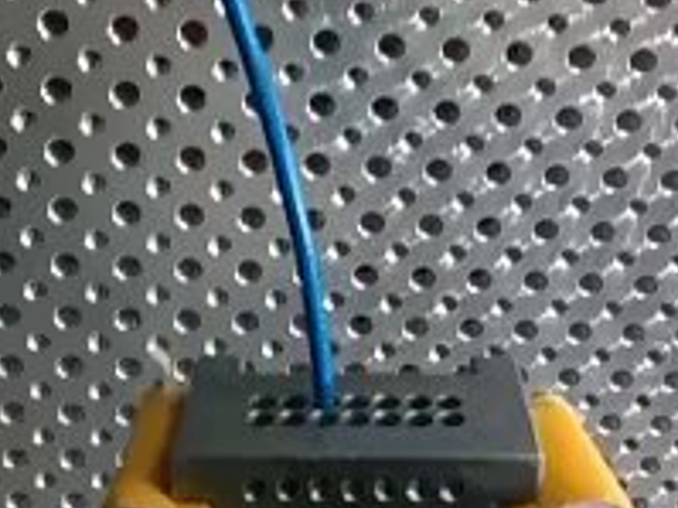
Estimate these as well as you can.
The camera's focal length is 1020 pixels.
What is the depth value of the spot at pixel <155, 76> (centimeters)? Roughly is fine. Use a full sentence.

The range from the camera to the spot at pixel <155, 76> is 31 centimeters.

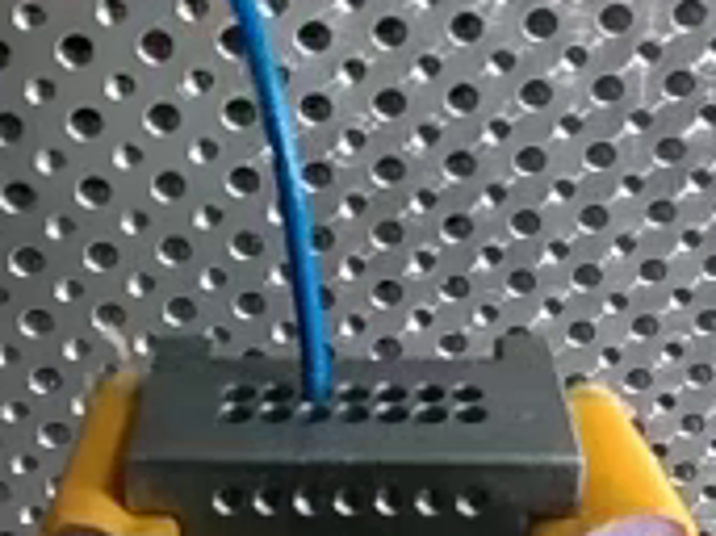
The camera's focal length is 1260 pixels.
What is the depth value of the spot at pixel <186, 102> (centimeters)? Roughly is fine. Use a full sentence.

The range from the camera to the spot at pixel <186, 102> is 33 centimeters.

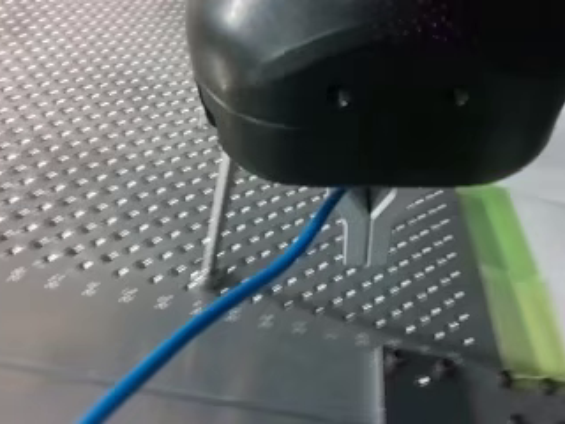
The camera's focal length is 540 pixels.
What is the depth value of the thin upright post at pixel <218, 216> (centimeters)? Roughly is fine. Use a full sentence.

The range from the camera to the thin upright post at pixel <218, 216> is 30 centimeters.

